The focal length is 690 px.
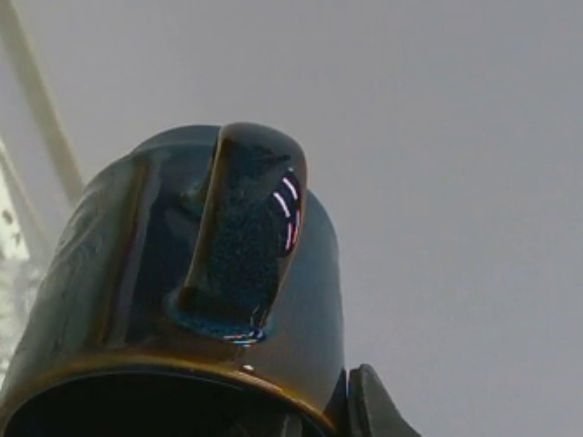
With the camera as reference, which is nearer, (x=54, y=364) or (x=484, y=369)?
(x=54, y=364)

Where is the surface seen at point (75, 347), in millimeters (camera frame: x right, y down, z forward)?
(-34, 20, 107)

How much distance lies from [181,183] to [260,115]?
40.3 centimetres

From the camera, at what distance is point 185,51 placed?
520mm

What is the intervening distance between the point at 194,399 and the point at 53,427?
30 mm

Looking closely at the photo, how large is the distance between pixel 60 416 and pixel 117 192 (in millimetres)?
48

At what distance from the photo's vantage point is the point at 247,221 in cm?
11.5

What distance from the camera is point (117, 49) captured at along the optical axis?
1.724 feet

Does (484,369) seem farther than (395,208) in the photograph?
Yes

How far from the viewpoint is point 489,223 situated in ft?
1.756

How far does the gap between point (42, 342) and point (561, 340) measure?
0.526 meters

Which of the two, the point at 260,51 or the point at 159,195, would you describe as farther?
the point at 260,51

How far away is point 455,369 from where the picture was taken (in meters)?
0.582

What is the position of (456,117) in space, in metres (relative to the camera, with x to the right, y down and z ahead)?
(0.123, -0.074, 0.513)

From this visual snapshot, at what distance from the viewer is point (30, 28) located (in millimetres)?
527

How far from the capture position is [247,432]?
0.101 meters

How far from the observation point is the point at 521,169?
51.7cm
